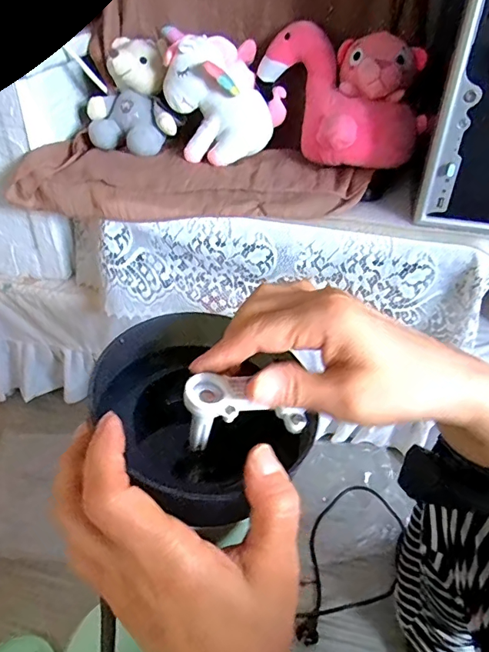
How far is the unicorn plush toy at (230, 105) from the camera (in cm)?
76.1
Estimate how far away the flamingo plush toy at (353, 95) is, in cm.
72.8
